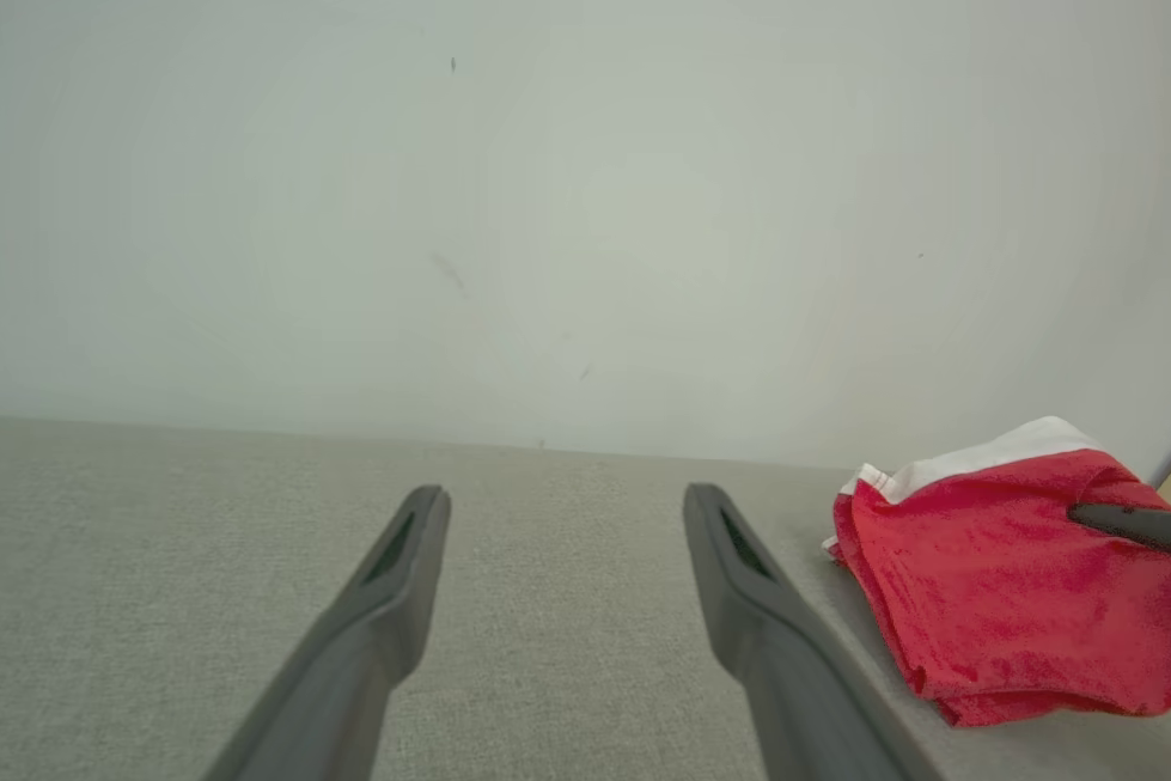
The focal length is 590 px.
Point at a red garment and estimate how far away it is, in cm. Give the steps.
Position in the image: (1042, 617)
Edge pixels: (971, 448), (1122, 713)
Apparent size = √((1122 - 971)² + (713 - 448)²) = 305 px
Physical size ≈ 14.4 cm
Depth = focal length · physical size / apparent size = 590 · 14.4 / 305 = 27.9 cm
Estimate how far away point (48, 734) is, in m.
0.17
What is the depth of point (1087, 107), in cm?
66.0
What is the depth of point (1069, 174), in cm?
69.8
